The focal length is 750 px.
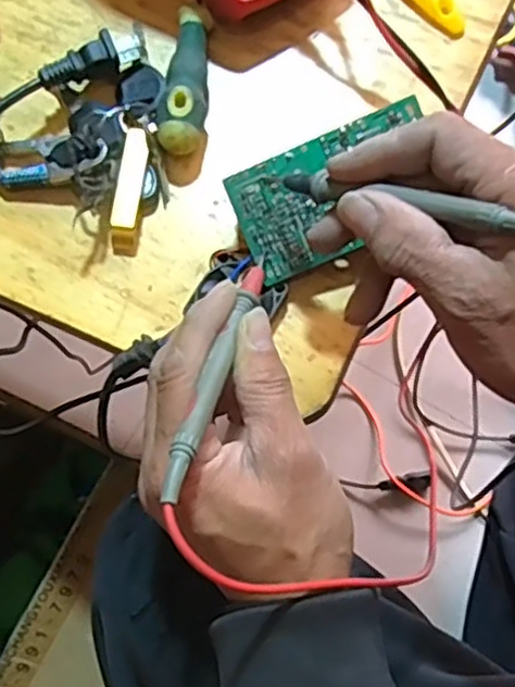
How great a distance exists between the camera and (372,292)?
339 mm

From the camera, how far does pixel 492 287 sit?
0.906 feet

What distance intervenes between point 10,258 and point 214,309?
135 mm

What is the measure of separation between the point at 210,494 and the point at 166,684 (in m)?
0.130

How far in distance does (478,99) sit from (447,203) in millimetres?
823

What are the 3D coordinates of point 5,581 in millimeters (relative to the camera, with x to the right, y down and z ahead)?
(-255, 241, 750)

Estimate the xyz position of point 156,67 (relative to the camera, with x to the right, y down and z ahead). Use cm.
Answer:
(-5.4, -14.8, 41.7)

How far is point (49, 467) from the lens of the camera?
77.3 centimetres

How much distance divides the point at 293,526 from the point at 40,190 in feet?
0.735

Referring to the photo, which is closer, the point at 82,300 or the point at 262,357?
the point at 262,357

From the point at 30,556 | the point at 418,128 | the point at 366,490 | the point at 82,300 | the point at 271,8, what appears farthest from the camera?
the point at 366,490

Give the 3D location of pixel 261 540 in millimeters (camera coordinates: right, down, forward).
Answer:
(2, 78, 293)

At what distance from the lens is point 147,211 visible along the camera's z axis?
403 millimetres

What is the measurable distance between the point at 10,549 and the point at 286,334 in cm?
50.4

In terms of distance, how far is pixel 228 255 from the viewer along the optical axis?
0.380 m

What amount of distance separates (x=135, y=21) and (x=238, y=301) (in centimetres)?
19.5

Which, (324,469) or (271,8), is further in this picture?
(271,8)

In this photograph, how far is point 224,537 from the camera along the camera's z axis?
29.4 cm

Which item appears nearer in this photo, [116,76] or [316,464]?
[316,464]

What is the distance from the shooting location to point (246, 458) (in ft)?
0.999

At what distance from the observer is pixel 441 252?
0.933 feet

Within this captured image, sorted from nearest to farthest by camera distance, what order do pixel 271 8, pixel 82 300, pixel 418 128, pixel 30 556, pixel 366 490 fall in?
pixel 418 128 → pixel 82 300 → pixel 271 8 → pixel 30 556 → pixel 366 490

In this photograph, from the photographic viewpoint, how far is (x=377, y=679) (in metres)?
0.305
